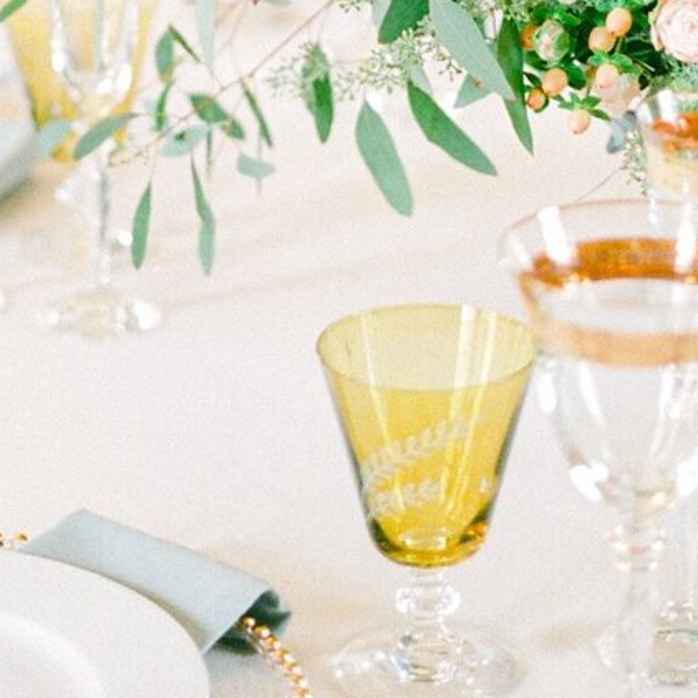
The depth of the glass stem at (637, 602) is 4.0 feet.
